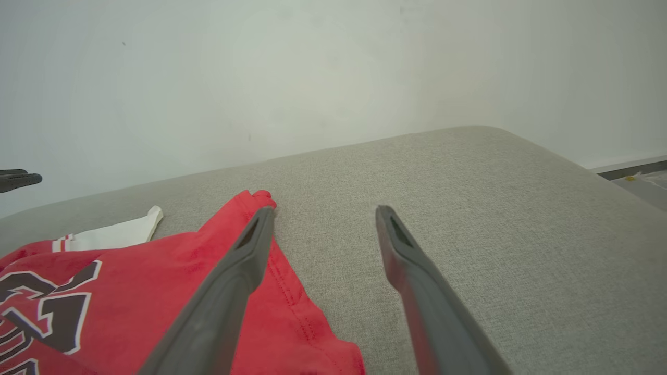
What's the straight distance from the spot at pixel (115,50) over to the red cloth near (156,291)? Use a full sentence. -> Taking depth into account, the spot at pixel (115,50) and the red cloth near (156,291) are 23.1 in apart.
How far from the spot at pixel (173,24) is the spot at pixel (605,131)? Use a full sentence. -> The actual distance between the spot at pixel (605,131) and the spot at pixel (173,24) is close to 43.0 in.
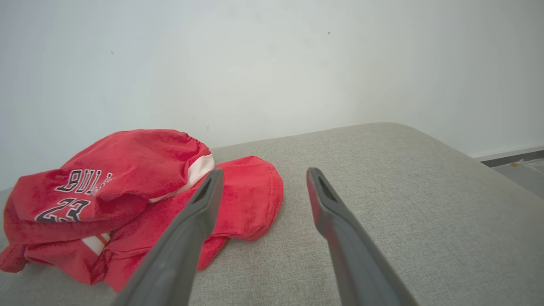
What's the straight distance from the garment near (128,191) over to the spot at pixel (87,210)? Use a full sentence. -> Taking depth into account, the garment near (128,191) and the spot at pixel (87,210) are 1.3 in apart.
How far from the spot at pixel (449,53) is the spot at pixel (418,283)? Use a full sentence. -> The actual distance between the spot at pixel (418,283) and the spot at pixel (449,53) is close to 27.5 in.
